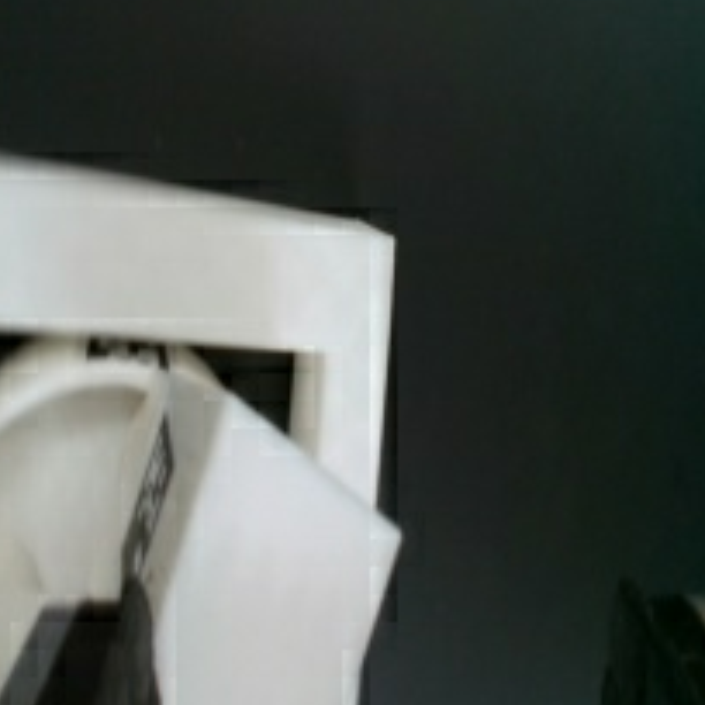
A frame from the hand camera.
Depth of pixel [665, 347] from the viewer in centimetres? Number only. 24.3
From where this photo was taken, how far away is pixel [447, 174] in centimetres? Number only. 19.3
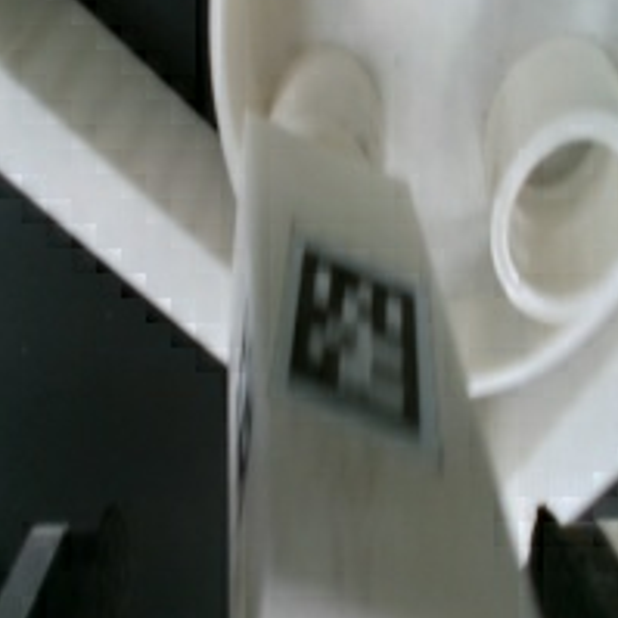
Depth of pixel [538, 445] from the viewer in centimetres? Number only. 14.0
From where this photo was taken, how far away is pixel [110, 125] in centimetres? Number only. 13.4
